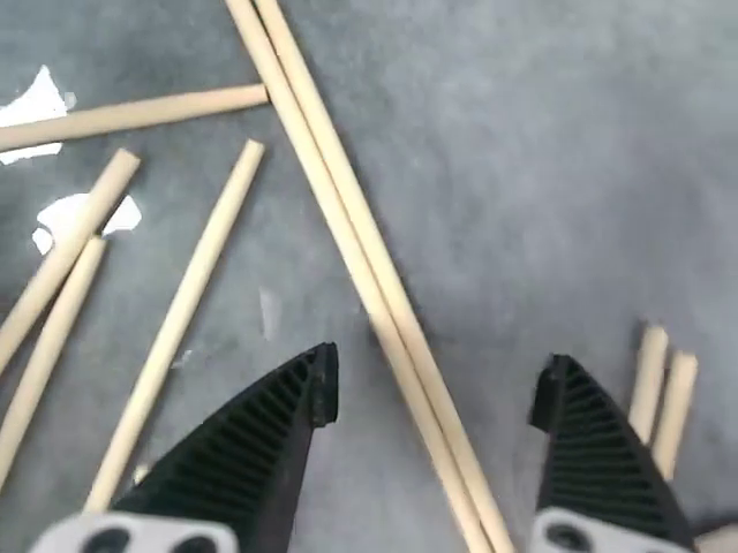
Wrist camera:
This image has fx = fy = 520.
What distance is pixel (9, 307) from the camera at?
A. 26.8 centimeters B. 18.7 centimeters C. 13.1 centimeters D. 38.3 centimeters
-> C.
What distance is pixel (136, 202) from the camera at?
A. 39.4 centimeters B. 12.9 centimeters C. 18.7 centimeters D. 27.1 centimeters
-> B.
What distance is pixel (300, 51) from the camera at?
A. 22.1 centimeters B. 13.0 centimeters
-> B.
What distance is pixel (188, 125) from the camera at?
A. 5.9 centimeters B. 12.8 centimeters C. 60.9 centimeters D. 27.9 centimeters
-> B.
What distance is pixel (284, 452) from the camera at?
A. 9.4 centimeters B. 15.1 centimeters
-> A.
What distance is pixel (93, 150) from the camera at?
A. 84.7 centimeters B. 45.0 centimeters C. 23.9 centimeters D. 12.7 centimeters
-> D.
